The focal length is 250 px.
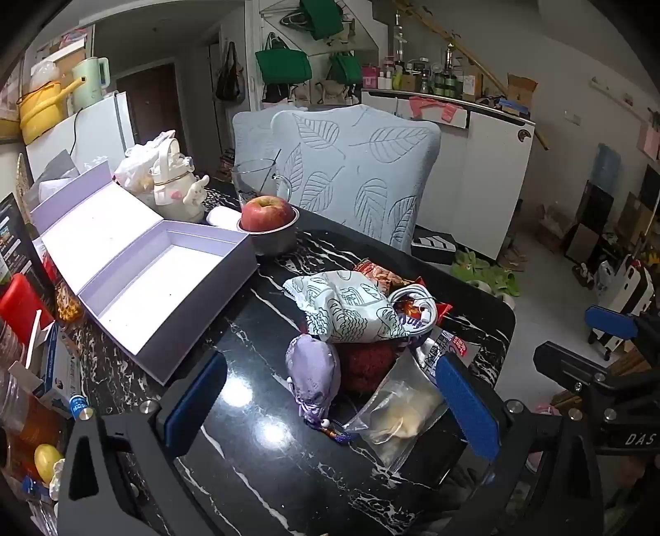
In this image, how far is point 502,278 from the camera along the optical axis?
1.313m

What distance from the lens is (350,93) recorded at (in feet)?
6.751

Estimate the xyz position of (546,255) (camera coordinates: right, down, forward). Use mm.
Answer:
(1863, -199, 1568)

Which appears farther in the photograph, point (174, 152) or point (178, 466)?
point (174, 152)

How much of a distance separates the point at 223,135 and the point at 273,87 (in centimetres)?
129.2

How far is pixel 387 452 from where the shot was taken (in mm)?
170

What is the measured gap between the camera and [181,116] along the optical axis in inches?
105.58

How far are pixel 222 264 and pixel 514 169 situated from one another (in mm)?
1532

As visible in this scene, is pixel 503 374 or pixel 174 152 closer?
pixel 174 152

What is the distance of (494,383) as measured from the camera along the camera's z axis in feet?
0.712

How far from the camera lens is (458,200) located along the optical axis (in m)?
1.389

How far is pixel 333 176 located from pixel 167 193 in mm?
367

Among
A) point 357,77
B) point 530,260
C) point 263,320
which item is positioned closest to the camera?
point 263,320

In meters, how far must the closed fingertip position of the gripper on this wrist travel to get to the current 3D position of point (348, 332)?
0.062

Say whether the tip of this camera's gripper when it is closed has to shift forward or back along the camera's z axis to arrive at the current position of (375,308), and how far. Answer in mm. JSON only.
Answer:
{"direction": "forward", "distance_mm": 71}

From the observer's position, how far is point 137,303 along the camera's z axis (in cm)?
30.7

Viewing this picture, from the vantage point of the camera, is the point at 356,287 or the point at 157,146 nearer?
the point at 356,287

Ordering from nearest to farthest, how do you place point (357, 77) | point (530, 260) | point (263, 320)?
1. point (263, 320)
2. point (530, 260)
3. point (357, 77)

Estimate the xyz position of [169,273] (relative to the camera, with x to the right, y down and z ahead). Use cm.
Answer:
(-26.0, -0.9, 35.7)

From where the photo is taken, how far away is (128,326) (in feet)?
0.898

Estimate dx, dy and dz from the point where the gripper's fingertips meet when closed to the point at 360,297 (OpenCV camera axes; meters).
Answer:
(0.027, -0.020, 0.081)

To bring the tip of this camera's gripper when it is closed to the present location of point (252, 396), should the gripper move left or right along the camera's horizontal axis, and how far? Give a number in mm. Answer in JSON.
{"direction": "left", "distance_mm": 74}

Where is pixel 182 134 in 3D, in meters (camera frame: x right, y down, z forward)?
(-2.183, -2.164, 2.863)

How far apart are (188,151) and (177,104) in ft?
2.686

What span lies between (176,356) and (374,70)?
1910 mm

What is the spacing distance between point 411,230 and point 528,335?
1.131m

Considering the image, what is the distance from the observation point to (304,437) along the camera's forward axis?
0.191 m
